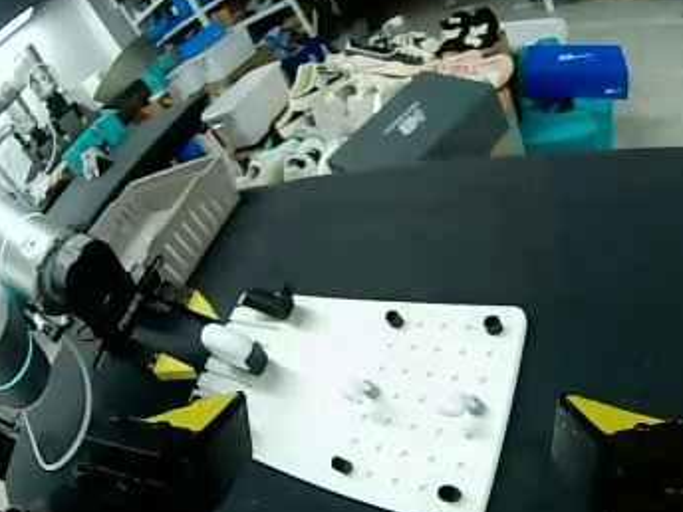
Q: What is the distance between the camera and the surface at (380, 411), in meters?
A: 0.284 meters
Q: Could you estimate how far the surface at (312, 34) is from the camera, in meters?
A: 3.301 meters
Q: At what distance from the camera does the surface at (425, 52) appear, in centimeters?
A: 111.1 centimeters
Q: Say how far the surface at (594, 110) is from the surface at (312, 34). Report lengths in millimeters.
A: 2913 millimeters
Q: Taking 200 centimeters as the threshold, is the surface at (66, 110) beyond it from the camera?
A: no
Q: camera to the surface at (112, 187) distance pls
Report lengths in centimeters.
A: 127.3 centimeters
